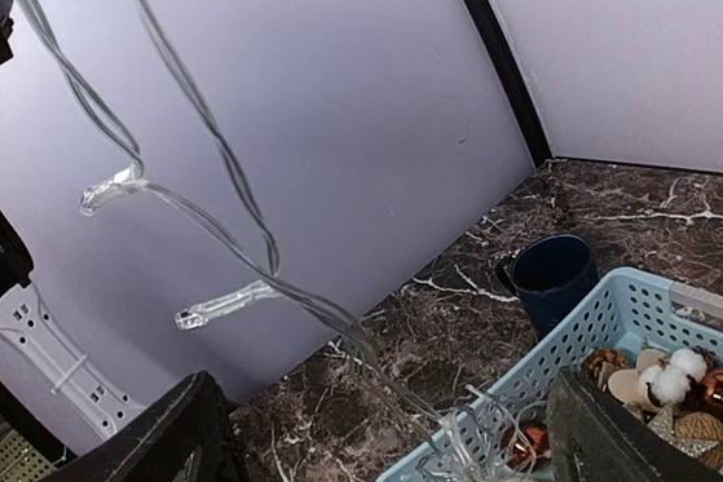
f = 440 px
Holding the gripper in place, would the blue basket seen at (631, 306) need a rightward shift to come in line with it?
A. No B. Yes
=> A. No
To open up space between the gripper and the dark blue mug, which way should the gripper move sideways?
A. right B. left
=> B. left
